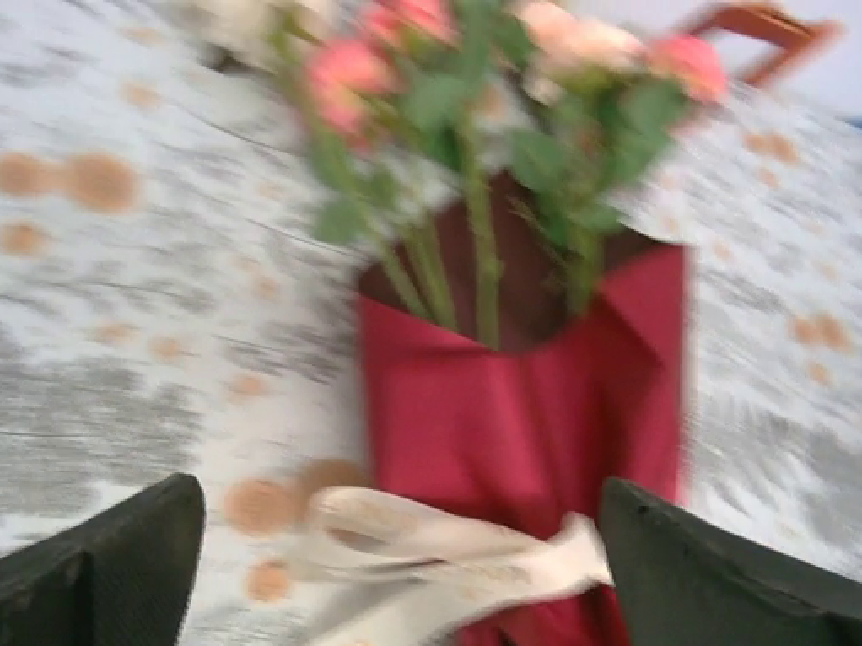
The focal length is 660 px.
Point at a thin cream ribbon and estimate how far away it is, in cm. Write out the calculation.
Position in the image: (464, 569)
Edge pixels: (366, 489), (428, 640)
Apparent size = √((428 − 366)² + (640 − 489)²) = 163 px
Actual size ≈ 8.2 cm
Distance from the camera = focal length × actual size / apparent size = 660 × 8.2 / 163 = 33.2 cm
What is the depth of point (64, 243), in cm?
35.2
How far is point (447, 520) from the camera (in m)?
0.33
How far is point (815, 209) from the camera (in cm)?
65.3
